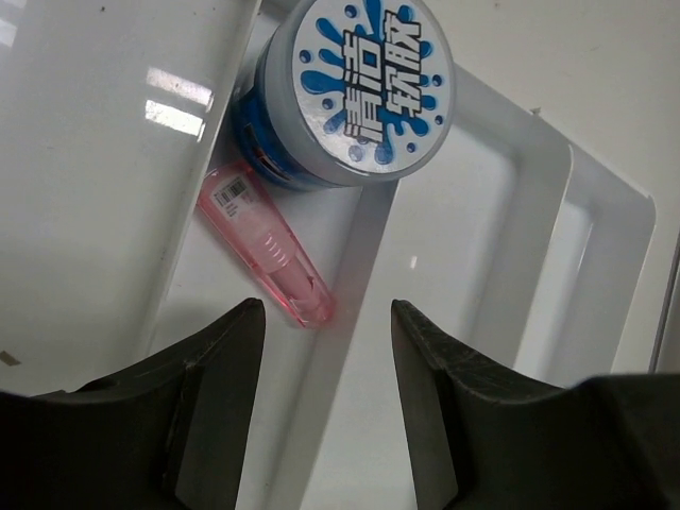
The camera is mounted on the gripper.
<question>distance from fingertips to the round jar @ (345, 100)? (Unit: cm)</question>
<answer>6.9 cm</answer>
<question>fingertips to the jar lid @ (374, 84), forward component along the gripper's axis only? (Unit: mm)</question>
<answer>44 mm</answer>
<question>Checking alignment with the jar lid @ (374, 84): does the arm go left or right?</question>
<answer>Right</answer>
